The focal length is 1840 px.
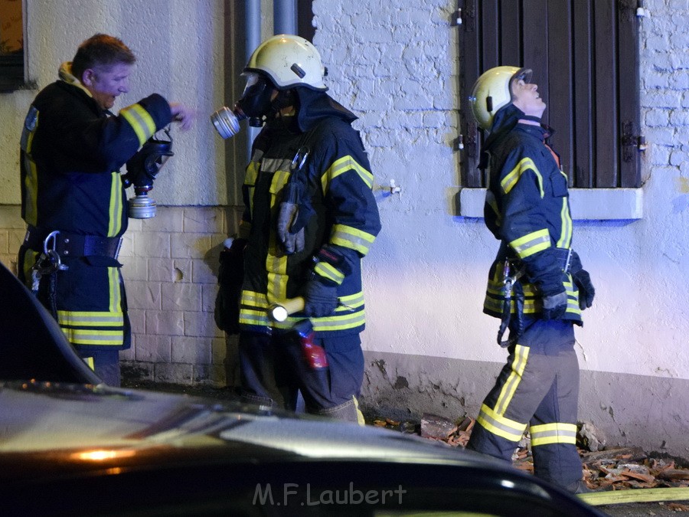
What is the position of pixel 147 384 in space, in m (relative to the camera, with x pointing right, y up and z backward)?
(-1.41, -0.90, -13.14)

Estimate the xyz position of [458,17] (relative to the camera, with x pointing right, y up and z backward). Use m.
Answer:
(0.69, 1.46, -11.17)

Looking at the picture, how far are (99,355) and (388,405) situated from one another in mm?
3661

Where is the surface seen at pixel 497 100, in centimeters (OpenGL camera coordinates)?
(75, 77, -902)

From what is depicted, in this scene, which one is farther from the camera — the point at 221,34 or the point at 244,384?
the point at 221,34

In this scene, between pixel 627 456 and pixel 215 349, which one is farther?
pixel 215 349

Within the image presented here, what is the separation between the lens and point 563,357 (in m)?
8.67

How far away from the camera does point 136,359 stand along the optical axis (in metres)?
13.3

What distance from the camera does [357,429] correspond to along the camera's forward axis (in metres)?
3.43

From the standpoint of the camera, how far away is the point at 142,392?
3.94 meters

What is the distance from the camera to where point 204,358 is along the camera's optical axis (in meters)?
12.9

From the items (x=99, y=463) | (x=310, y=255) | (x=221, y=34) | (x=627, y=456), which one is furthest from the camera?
(x=221, y=34)

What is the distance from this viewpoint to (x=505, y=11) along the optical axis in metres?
11.0

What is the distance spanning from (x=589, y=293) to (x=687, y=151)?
1658 millimetres

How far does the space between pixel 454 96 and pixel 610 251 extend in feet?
4.69

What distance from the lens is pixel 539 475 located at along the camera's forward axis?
8.82 meters

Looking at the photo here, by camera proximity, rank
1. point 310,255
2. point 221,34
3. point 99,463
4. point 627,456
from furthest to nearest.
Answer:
point 221,34, point 627,456, point 310,255, point 99,463

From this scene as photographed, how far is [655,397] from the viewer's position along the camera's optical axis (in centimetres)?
1052

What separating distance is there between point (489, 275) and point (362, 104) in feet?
9.21

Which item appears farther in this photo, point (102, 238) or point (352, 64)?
point (352, 64)

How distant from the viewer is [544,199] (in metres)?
8.56

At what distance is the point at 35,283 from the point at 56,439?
566cm

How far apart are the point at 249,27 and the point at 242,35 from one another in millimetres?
113
